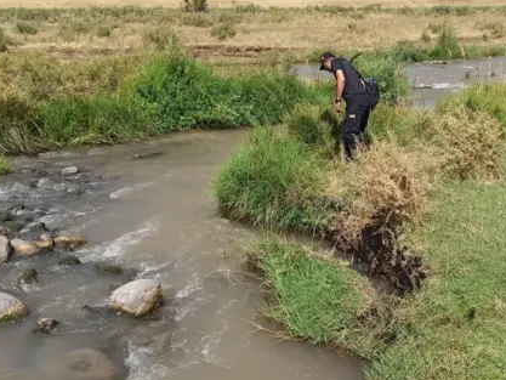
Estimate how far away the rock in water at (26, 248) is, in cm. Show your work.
Edges: (10, 242), (39, 250)
Physical span ~ 39.2 cm
Span in the image = sqrt((39 - 10)**2 + (250 - 242)**2) = 30 px
Focal length ~ 610 px
Distance = focal length * physical span / span in the image = 610 * 39.2 / 30 = 797.1 cm
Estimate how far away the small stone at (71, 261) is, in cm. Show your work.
Edges: (58, 261), (81, 261)
Physical span ~ 29.1 cm
Span in the image = 81 - 58 = 23 px
Distance = focal length * physical span / span in the image = 610 * 29.1 / 23 = 771.8 cm
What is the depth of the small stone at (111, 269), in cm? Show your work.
Edges: (95, 266), (123, 271)
Physical span ~ 34.8 cm
Span in the image = sqrt((123 - 95)**2 + (271 - 266)**2) = 28 px
Distance = focal length * physical span / span in the image = 610 * 34.8 / 28 = 758.1 cm
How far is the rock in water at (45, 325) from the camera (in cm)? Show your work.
Edges: (35, 324), (59, 324)
Physical span ~ 23.3 cm
Span in the image = 59 - 35 = 24 px
Distance = focal length * physical span / span in the image = 610 * 23.3 / 24 = 592.2 cm
